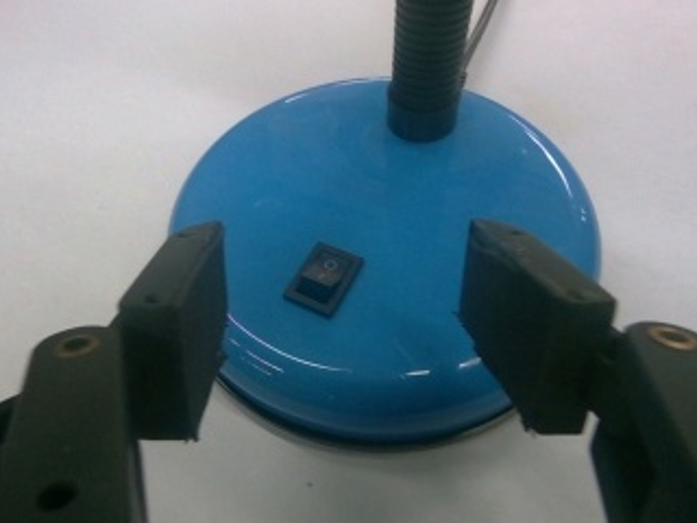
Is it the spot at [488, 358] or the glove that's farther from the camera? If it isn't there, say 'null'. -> null
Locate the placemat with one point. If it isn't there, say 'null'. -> null
Estimate the true distance between the black rocker switch at [323, 275] and the spot at [377, 262]. If it isn't there, say 'null'. -> 1.7cm
The spot at [249, 249] is how far from the spot at [541, 423]? -> 9.2cm
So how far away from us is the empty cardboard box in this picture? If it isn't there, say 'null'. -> null
